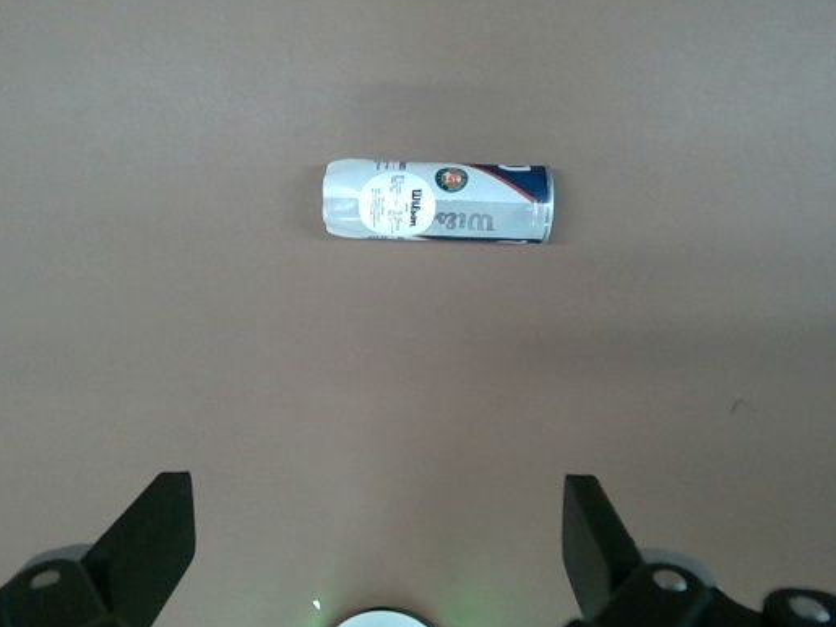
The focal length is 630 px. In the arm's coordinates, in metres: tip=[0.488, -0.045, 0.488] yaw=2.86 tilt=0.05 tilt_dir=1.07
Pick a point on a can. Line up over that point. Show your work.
Can: pixel (374, 200)
Spot straight below the gripper: (413, 267)
Gap right in the picture ~ -0.032 m
Gap up in the picture ~ 0.072 m
Picture right, in the arm's axes = (cos(yaw), sin(yaw)) = (cos(2.86), sin(2.86)) = (-0.961, 0.278)
Picture up, in the arm's axes = (-sin(yaw), cos(yaw)) = (-0.278, -0.961)
Move = gap right * picture right + gap up * picture up = -0.032 * (-0.961, 0.278) + 0.072 * (-0.278, -0.961) = (0.011, -0.078) m
Target = tip + move = (0.488, -0.045) + (0.011, -0.078) = (0.499, -0.123) m
Length of the move = sqrt(0.011**2 + (-0.078)**2) = 0.079 m
Lined up to begin with (within 0.02 m)? 0.079 >= 0.02, so no
